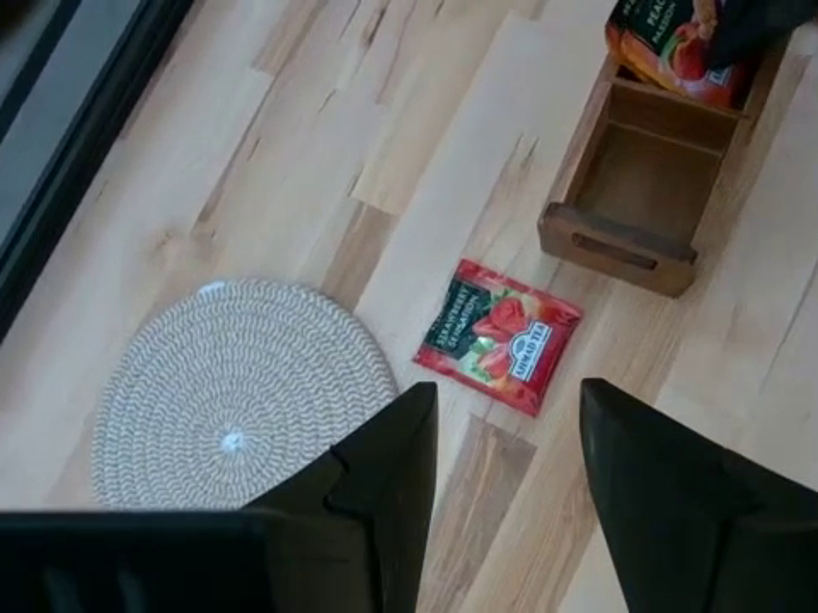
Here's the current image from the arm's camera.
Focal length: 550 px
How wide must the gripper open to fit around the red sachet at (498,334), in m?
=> 0.071
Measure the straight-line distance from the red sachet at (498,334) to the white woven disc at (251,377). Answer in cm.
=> 14.9
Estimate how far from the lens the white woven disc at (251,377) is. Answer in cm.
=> 32.7
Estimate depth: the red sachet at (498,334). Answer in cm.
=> 30.6
